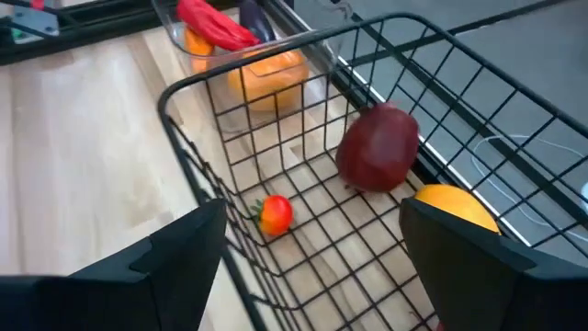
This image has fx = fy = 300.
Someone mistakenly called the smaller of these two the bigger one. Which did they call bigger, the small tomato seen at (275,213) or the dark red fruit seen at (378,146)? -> the small tomato
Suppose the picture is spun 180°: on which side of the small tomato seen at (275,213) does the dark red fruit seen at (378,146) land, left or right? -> left
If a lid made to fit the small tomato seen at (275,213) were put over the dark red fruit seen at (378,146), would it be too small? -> yes
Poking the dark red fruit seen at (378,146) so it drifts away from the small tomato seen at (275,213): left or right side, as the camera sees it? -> left
